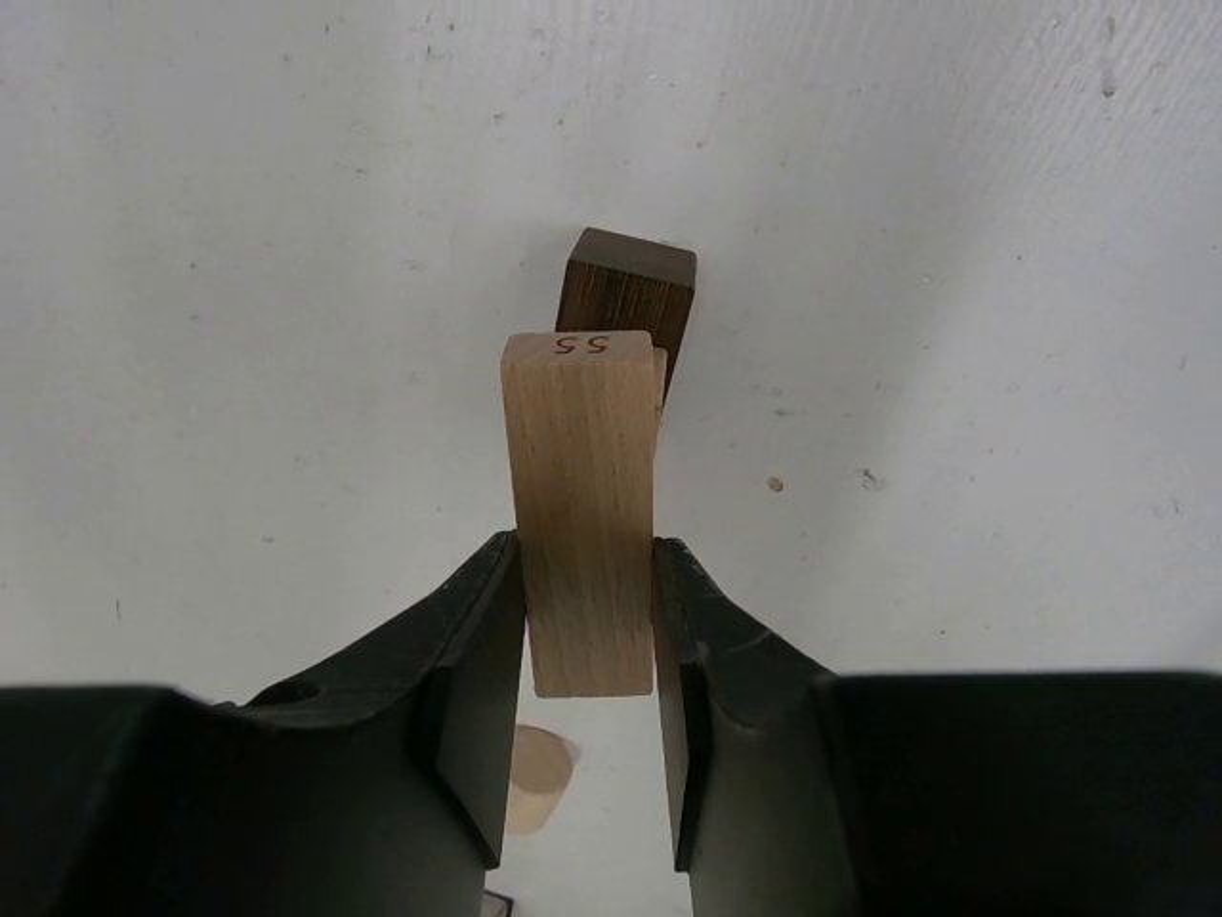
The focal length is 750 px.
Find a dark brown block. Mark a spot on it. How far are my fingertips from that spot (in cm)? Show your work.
Where the fingertips would meet: pixel (587, 550), depth ≈ 14.9 cm
Dark brown block: pixel (625, 285), depth ≈ 16.7 cm
Ahead = object depth - fingertip depth = 16.7 - 14.9 = 1.8 cm
Right of the fingertips ≈ 0.8 cm
Down from the fingertips ≈ -5.7 cm
Distance = sqrt(ahead^2 + right^2 + down^2) = sqrt(1.8^2 + 0.8^2 + (-5.7)^2) = 6.0 cm
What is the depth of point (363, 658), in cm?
8.6
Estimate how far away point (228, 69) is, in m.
0.177
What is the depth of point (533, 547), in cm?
13.4
